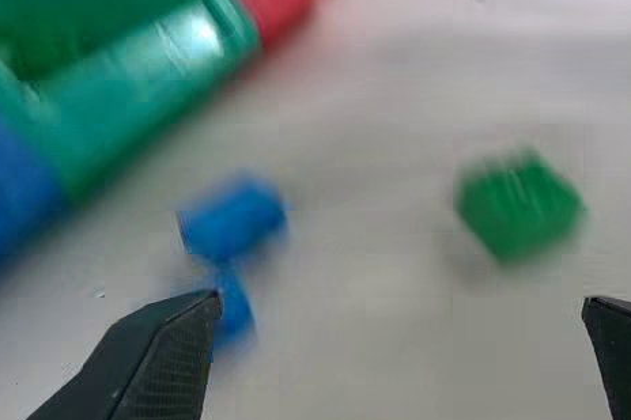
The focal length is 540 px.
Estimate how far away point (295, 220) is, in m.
0.205
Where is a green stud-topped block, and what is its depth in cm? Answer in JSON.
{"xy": [516, 201], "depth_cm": 19.0}
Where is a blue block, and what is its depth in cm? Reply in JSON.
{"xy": [225, 227], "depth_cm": 18.0}
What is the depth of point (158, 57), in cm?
21.1
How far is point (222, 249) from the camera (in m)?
0.178
